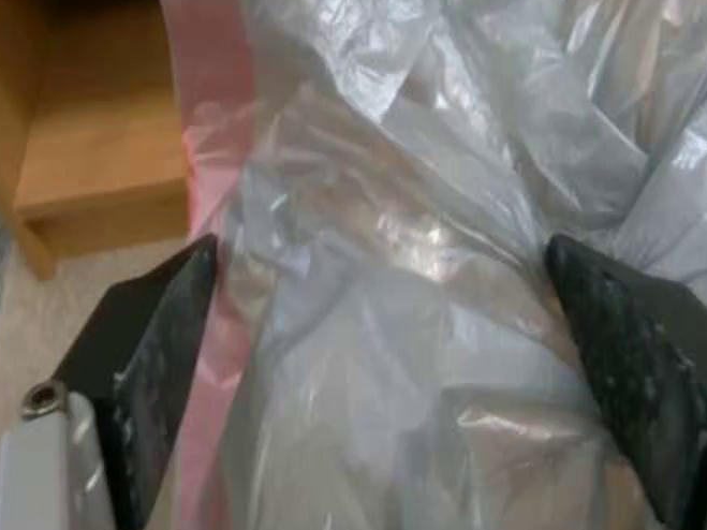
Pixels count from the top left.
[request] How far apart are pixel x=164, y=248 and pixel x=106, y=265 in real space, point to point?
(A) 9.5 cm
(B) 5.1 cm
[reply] (B)
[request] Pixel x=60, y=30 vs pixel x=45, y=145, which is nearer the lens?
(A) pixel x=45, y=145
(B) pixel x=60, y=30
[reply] (A)
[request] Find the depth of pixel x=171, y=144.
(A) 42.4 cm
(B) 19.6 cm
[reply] (A)
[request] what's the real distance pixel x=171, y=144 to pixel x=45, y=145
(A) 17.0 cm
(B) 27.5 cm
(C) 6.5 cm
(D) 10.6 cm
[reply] (D)
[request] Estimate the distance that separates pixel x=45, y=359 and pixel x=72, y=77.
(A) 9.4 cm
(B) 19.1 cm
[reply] (B)
